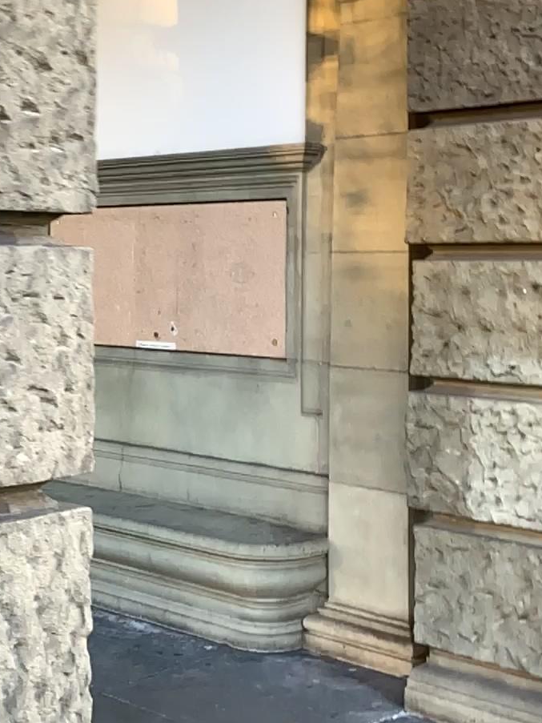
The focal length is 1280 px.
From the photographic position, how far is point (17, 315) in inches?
91.2

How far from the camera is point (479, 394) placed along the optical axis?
4.82 m

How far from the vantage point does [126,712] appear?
4.94 meters

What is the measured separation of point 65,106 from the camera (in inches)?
94.6

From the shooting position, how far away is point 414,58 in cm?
497

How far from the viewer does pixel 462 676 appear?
4934 mm

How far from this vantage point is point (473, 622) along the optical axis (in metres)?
4.89

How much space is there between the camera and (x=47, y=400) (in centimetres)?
240

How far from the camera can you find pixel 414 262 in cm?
501

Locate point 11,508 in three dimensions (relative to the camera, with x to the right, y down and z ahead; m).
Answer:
(-0.50, 0.28, 2.44)
